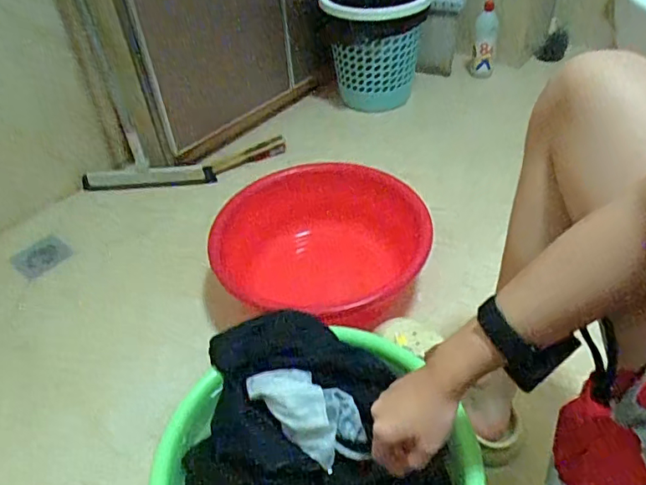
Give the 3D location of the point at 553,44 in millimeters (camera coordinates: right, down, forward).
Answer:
(646, -555, 1467)

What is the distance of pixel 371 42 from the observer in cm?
119.1

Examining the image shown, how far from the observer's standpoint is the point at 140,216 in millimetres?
1081

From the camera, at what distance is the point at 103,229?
3.451 feet

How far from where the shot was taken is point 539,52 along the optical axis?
1.481 metres

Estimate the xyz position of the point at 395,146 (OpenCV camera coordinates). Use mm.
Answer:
(206, -273, 1491)

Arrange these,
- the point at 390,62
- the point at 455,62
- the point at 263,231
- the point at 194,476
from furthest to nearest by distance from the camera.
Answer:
the point at 455,62 > the point at 390,62 > the point at 263,231 > the point at 194,476

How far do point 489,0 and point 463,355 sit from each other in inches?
45.45

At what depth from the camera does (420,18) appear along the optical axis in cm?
124.4

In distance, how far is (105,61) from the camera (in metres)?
1.007

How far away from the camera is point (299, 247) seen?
3.026 feet

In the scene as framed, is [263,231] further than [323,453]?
Yes

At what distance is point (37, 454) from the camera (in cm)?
76.4

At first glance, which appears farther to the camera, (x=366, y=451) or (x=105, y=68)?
(x=105, y=68)

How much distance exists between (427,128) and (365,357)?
1.017 m

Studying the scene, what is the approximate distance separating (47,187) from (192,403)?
2.508 feet

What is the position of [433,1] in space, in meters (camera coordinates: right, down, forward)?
(0.261, -0.573, 1.242)

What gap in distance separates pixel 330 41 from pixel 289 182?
43.5cm

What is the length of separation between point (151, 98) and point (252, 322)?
22.85 inches

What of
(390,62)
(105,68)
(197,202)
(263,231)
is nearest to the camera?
(263,231)

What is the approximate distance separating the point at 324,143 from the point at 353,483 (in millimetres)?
937

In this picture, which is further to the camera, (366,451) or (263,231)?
(263,231)

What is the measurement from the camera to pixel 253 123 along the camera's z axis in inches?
50.48
